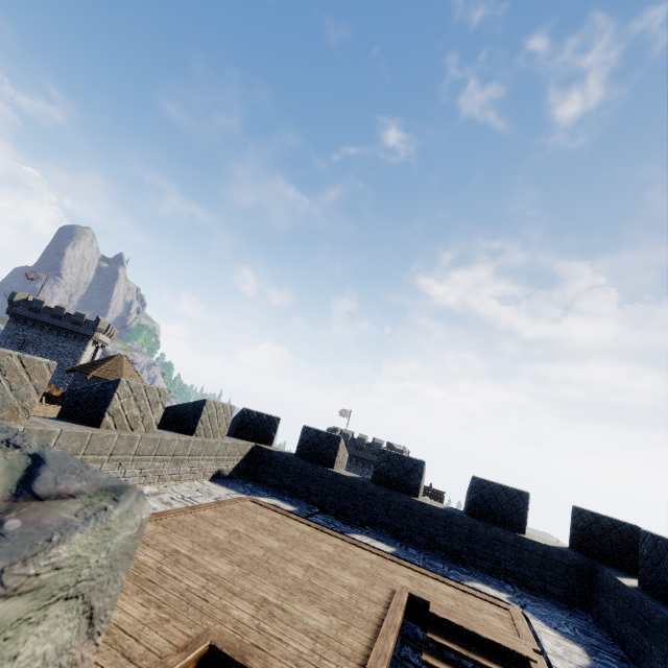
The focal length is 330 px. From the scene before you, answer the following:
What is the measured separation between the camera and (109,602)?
0.65m

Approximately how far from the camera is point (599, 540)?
298 inches

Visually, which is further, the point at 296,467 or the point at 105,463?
the point at 296,467

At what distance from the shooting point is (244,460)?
10297 mm

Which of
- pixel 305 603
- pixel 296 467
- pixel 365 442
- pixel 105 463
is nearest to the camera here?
pixel 305 603

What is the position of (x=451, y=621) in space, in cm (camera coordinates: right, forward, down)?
(171, 486, 418)

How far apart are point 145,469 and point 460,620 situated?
20.7 feet

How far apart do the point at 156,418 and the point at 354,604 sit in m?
5.33

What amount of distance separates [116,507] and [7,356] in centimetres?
590

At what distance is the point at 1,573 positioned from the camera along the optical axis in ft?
1.68

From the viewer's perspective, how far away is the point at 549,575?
7465 millimetres

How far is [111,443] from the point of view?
6.16 meters

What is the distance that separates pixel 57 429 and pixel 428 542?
8286mm

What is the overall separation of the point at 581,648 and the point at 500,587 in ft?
6.12

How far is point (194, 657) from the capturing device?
296 centimetres

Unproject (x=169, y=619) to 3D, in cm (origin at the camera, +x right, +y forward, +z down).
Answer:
(-166, 337, 288)

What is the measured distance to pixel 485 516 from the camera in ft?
27.6

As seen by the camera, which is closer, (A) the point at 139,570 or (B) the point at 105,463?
(A) the point at 139,570

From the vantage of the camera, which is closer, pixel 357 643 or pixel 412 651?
pixel 357 643

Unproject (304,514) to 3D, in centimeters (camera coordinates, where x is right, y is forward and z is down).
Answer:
(-74, 832, 449)

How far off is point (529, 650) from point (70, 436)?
7.60m

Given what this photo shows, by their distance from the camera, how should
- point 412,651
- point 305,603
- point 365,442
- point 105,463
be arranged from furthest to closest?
point 365,442 → point 412,651 → point 105,463 → point 305,603

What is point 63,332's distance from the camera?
1885 inches
